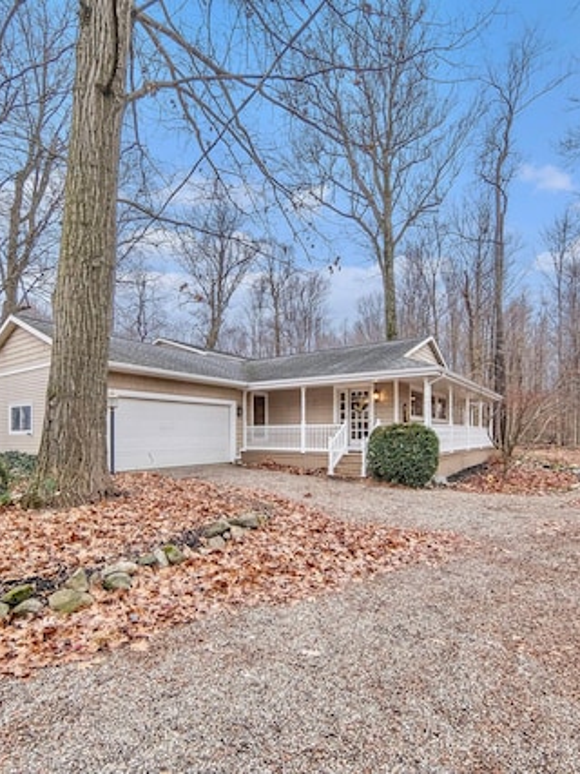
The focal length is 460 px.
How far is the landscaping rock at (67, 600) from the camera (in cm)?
351.2
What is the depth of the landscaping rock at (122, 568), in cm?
403.9
